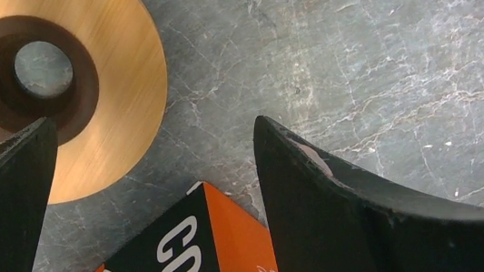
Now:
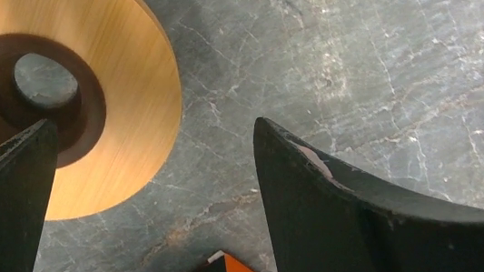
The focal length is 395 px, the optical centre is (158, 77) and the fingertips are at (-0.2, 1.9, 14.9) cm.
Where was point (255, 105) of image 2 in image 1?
[232, 108]
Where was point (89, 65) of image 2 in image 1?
[87, 49]
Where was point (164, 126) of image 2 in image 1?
[148, 118]
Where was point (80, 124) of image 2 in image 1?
[73, 106]
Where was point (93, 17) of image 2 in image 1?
[95, 8]
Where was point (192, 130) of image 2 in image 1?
[173, 128]
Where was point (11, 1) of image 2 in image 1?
out of view
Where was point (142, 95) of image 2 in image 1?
[131, 84]
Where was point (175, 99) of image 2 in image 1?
[161, 91]
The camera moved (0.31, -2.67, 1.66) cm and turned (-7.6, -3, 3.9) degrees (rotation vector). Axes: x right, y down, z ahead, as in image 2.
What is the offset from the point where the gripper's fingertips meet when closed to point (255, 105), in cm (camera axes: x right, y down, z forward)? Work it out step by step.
In image 1: (232, 108)
Lens distortion: small
Corrected for the turn = (232, 108) rotated by (7.6, 3, -3.9) degrees = (254, 50)
Disparity in y = 50 − 105 = -55 px
Pixels from centre = 50 − 77 = -27 px
Depth = (focal length × move down − pixels from centre × move ahead) / disparity = (395 × (-2.67) − (-27) × 1.66) / (-55) = (-1054.65 − (-44.82)) / (-55) = -1009.83 / (-55) = 18.4 cm
Right of the camera = (x − centre x) × depth / focal length = (255 − 158) × 18.4 / 395 = 4.5 cm
Down from the camera = (y − centre y) × depth / focal length = (105 − 77) × 18.4 / 395 = 1.3 cm
Offset = (right, down, depth) − fingertips = (4.5, 1.3, 18.4) − (-0.2, 1.9, 14.9) = (4.7, -0.6, 3.5) cm
Is that point where the fingertips would close? no
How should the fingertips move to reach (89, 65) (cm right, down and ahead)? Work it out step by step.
In image 1: (87, 49)
Lens distortion: small
Corrected for the turn = (87, 49) rotated by (7.6, 3, -3.9) degrees = (104, 0)
Disparity in y = 0 − 65 = -65 px
Pixels from centre = 0 − 77 = -77 px
Depth = (focal length × move down − pixels from centre × move ahead) / disparity = (395 × (-2.67) − (-77) × 1.66) / (-65) = (-1054.65 − (-127.82)) / (-65) = -926.83 / (-65) = 14.3 cm
Right of the camera = (x − centre x) × depth / focal length = (89 − 158) × 14.3 / 395 = -2.5 cm
Down from the camera = (y − centre y) × depth / focal length = (65 − 77) × 14.3 / 395 = -0.4 cm
Offset = (right, down, depth) − fingertips = (-2.5, -0.4, 14.3) − (-0.2, 1.9, 14.9) = (-2.3, -2.3, -0.6) cm
Is that point where the fingertips would close? no
